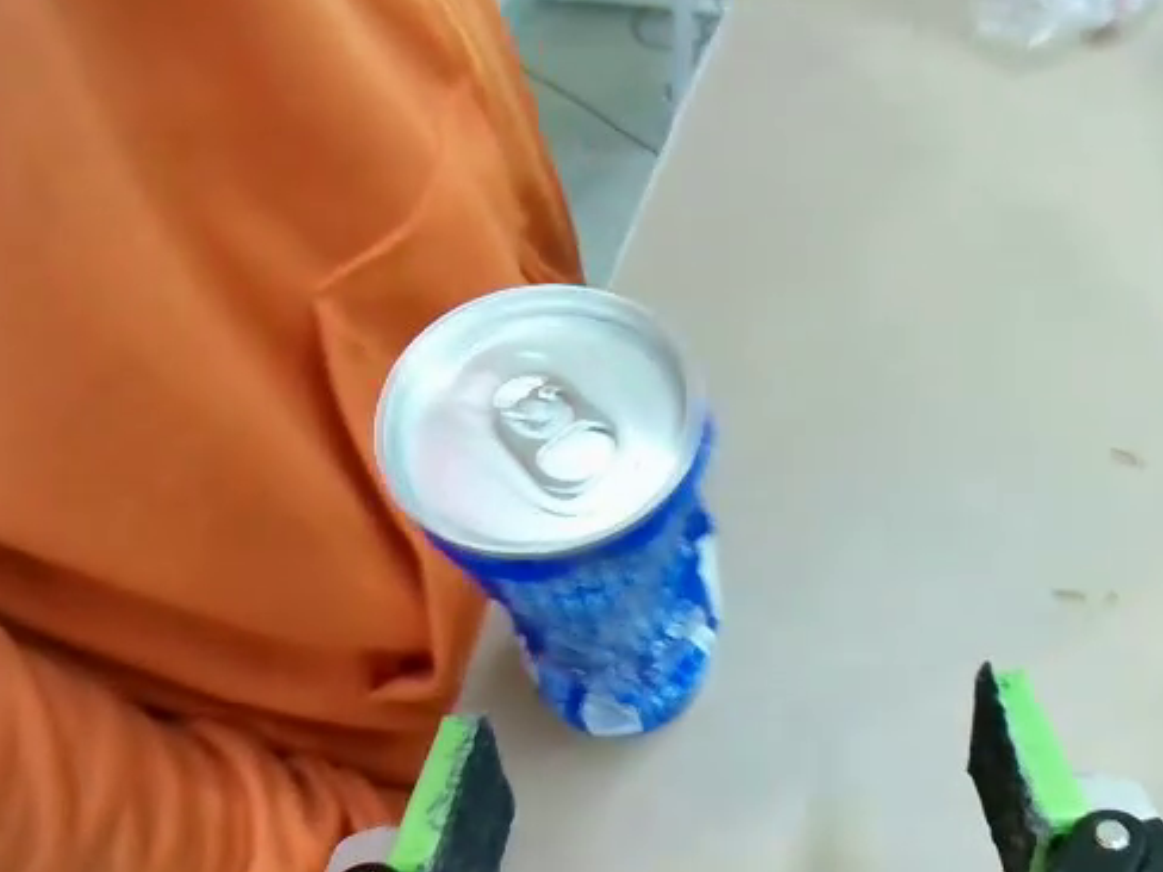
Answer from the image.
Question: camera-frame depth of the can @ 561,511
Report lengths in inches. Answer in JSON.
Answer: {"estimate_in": 4.9}

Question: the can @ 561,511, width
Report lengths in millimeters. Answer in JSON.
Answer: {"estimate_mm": 45}

